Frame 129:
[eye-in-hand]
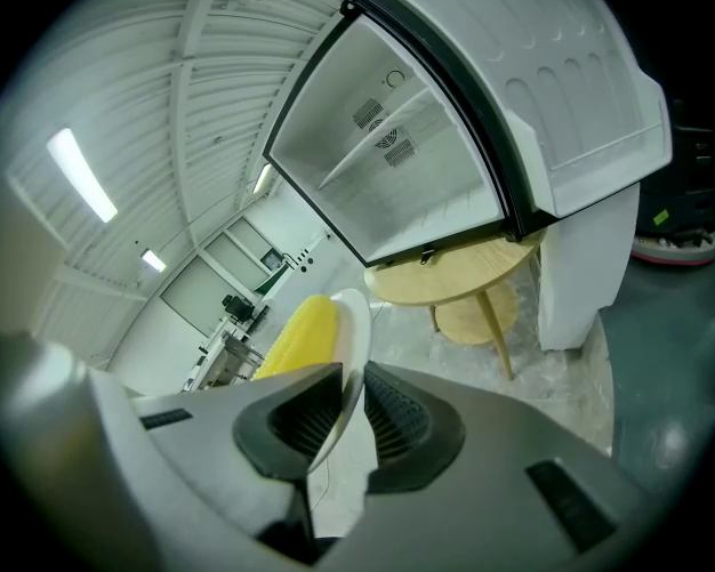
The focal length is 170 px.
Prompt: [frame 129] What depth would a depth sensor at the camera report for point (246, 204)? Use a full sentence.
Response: The estimated depth of point (246, 204) from the camera is 4.315 metres.

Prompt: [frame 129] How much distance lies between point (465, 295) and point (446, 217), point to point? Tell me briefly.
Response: The straight-line distance between point (465, 295) and point (446, 217) is 0.209 metres.

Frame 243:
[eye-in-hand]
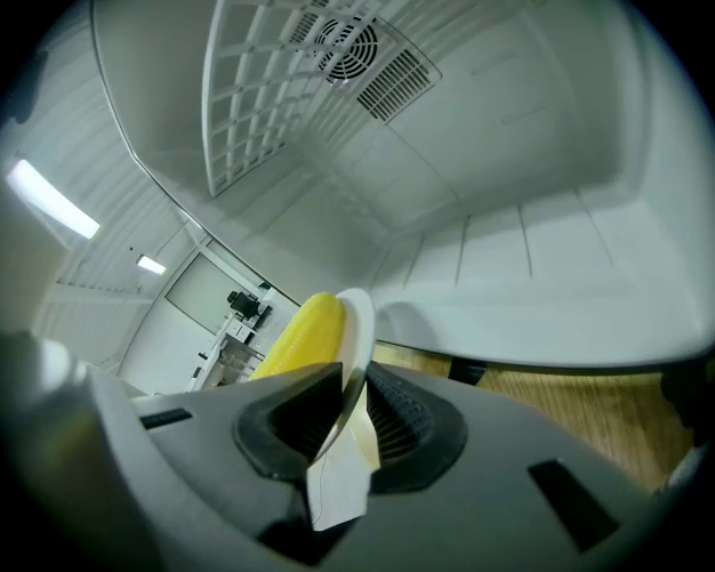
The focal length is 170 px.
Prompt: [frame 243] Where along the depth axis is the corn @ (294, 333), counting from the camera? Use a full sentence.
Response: By my estimate, the corn @ (294, 333) is 0.128 metres from the camera.

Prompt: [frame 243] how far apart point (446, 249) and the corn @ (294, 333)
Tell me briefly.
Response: From point (446, 249) to the corn @ (294, 333) it is 0.183 metres.

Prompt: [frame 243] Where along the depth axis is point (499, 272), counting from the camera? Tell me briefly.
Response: Along the camera's viewing axis, point (499, 272) is 0.121 metres out.

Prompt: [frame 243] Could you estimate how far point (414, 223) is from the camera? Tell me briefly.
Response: The photo places point (414, 223) at a depth of 0.273 metres.

